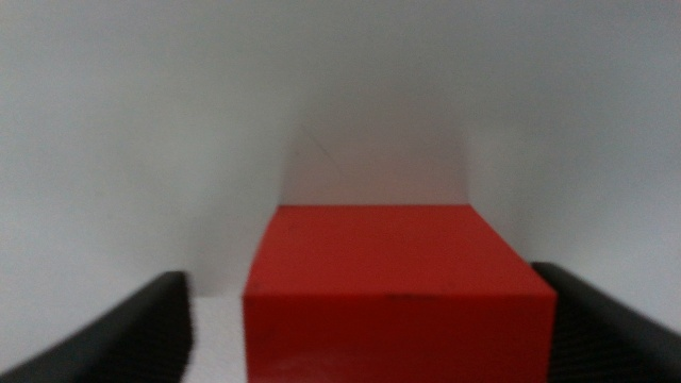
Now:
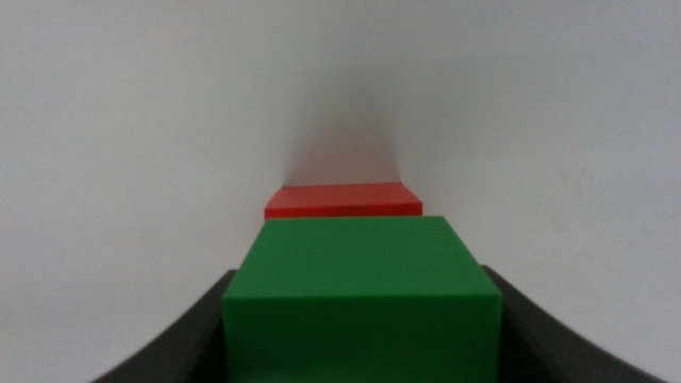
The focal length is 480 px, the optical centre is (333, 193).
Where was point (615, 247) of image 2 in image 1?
out of view
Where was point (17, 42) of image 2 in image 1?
out of view
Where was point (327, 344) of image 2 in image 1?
moved
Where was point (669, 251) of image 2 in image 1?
out of view
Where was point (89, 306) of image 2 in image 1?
out of view
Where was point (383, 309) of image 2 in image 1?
moved
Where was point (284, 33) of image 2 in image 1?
out of view
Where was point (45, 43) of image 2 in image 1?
out of view
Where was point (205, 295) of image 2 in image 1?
on the gripper
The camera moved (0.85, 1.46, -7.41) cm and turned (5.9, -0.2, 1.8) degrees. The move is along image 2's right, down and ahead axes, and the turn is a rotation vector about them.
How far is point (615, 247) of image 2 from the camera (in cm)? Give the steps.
Match in image 1: out of view, so can't triangulate
Depth ≈ 20.4 cm
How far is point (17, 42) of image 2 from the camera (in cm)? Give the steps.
Match in image 1: out of view, so can't triangulate
Depth ≈ 18.2 cm
